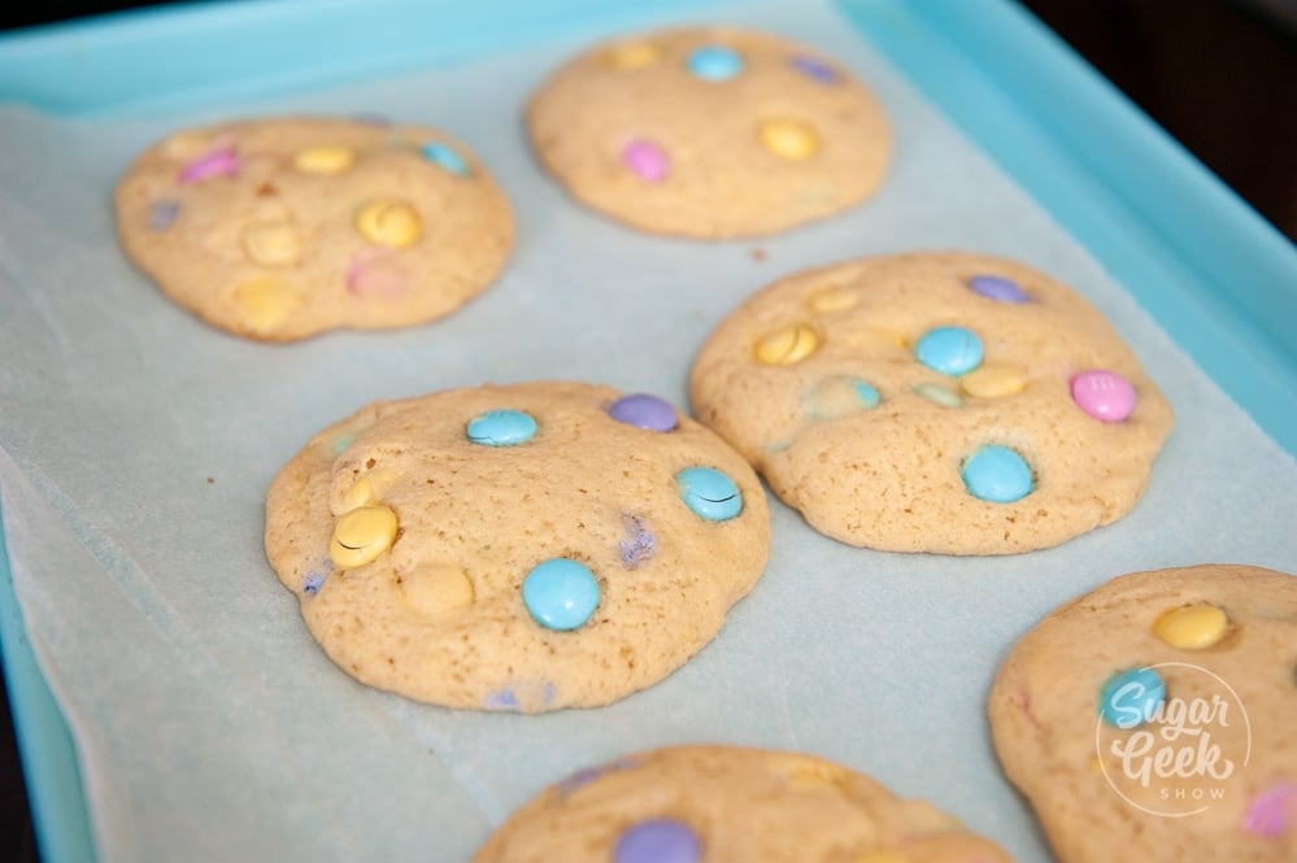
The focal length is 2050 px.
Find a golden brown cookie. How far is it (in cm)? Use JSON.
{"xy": [730, 815], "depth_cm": 31.8}
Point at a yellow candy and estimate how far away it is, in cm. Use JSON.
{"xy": [438, 589], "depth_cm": 34.9}
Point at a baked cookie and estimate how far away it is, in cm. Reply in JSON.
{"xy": [516, 543], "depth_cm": 35.6}
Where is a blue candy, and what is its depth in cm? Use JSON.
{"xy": [561, 593], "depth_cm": 34.7}
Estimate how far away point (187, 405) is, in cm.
39.8
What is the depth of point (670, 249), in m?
0.446
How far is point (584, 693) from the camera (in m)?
0.344
